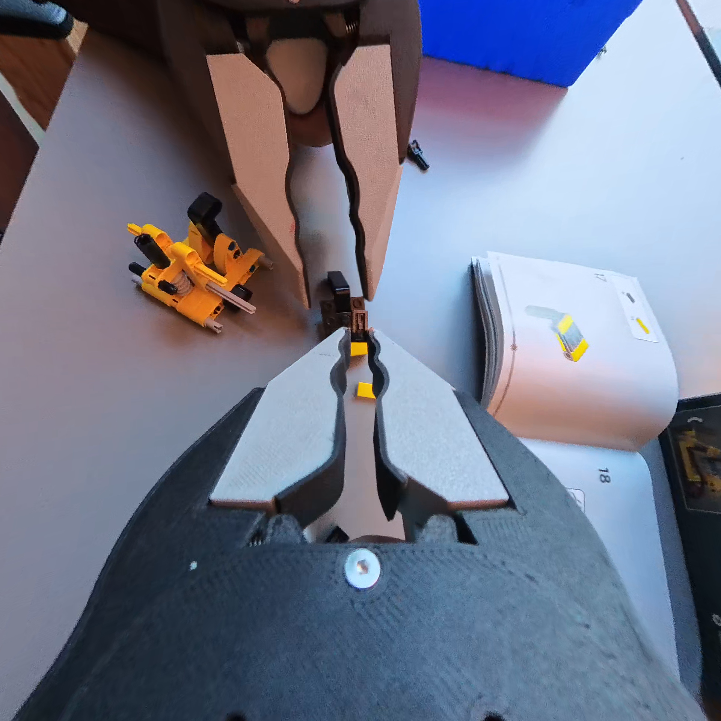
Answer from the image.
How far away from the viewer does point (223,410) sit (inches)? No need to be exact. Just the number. 6
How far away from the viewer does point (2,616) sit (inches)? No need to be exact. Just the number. 5
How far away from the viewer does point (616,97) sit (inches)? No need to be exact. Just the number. 11
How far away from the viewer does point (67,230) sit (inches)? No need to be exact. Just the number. 7
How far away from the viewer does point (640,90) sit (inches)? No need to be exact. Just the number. 12
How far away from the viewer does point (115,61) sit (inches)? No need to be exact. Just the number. 8
